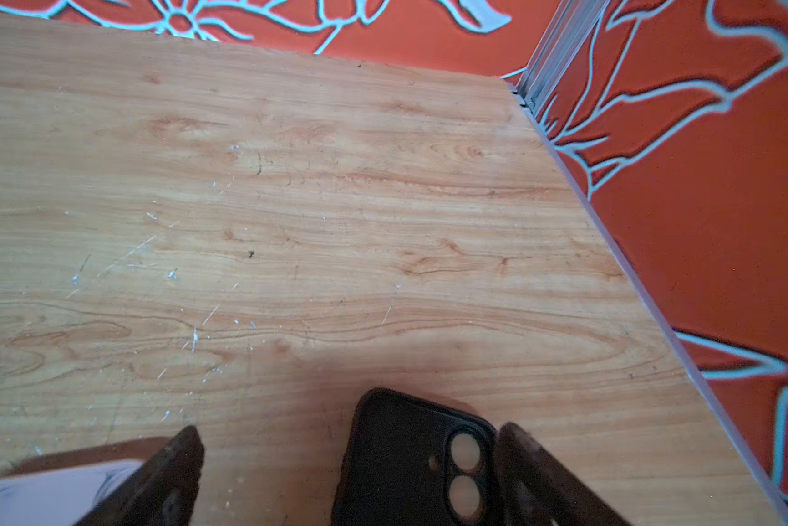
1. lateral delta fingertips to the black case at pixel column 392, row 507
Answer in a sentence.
The lateral offset of the black case at pixel column 392, row 507 from the gripper fingertips is 1.8 cm right.
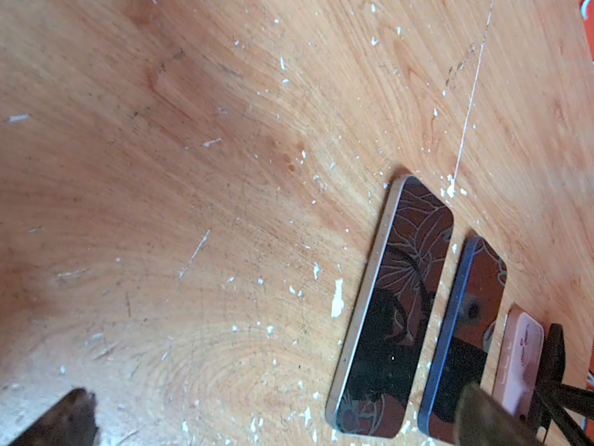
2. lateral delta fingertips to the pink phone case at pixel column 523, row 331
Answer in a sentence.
The lateral offset of the pink phone case at pixel column 523, row 331 from the gripper fingertips is 25.2 cm right.
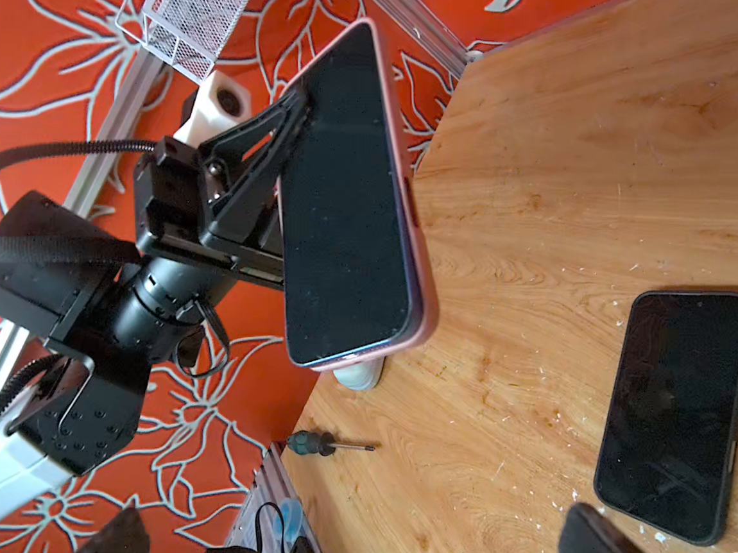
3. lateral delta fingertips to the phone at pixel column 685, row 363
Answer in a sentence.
The lateral offset of the phone at pixel column 685, row 363 from the gripper fingertips is 22.3 cm right.
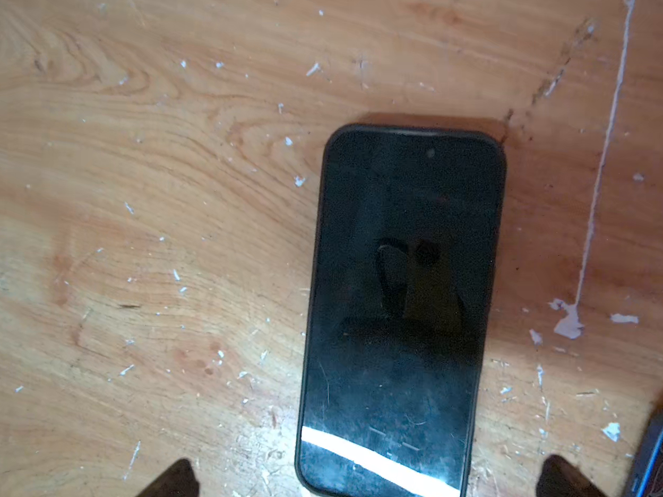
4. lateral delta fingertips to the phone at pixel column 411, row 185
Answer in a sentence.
The lateral offset of the phone at pixel column 411, row 185 from the gripper fingertips is 1.5 cm right.
